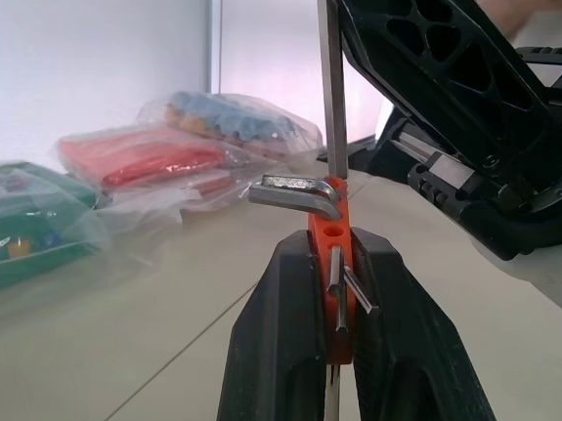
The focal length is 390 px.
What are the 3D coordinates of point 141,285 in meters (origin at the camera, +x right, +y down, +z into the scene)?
(-0.136, 0.074, 0.382)

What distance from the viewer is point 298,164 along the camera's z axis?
0.708 meters

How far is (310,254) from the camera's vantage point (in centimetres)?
8.1

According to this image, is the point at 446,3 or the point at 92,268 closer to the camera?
the point at 446,3

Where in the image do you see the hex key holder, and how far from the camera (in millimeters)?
[332, 232], 87 millimeters

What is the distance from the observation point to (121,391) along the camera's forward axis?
0.274 m

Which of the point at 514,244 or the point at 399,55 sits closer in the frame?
the point at 399,55

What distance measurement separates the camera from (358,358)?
0.230 ft

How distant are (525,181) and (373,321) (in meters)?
0.060

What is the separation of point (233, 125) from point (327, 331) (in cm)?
60.9

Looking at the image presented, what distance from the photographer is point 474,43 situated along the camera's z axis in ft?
0.244

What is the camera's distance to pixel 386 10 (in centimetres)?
7.3

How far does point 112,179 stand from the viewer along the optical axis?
469 mm

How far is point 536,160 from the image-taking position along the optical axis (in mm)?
90

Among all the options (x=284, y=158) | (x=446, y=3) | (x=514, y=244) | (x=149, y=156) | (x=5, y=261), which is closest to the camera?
(x=446, y=3)

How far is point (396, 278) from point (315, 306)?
0.017 metres

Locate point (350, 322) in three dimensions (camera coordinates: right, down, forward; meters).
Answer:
(0.013, 0.021, 0.073)

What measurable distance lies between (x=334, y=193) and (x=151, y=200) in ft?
1.097
